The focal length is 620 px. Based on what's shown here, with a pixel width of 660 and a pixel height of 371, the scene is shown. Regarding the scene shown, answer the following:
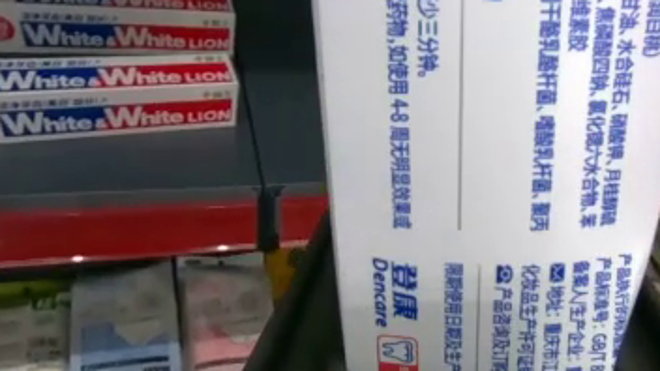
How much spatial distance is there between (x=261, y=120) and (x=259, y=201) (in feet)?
0.276

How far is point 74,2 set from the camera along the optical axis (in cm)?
50.1

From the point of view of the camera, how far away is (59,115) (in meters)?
0.446

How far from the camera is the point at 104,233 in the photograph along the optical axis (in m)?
0.429

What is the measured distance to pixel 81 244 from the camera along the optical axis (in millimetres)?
429

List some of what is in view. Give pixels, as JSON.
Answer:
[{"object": "carton", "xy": [514, 182]}]

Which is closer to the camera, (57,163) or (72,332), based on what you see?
(57,163)

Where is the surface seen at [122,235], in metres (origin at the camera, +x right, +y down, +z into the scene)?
(-0.138, 0.035, 0.432)

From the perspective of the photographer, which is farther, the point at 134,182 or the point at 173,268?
the point at 173,268

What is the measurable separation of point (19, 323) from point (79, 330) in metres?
0.080

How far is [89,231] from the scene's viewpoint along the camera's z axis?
426 mm

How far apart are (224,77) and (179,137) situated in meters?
0.056

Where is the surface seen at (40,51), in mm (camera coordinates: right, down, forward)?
(-224, -103, 521)

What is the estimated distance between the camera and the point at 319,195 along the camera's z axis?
0.455 m

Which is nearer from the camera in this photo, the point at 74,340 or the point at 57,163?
the point at 57,163

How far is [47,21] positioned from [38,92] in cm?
10.2

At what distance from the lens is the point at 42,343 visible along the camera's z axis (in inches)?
30.36

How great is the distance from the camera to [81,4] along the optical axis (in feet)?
1.646
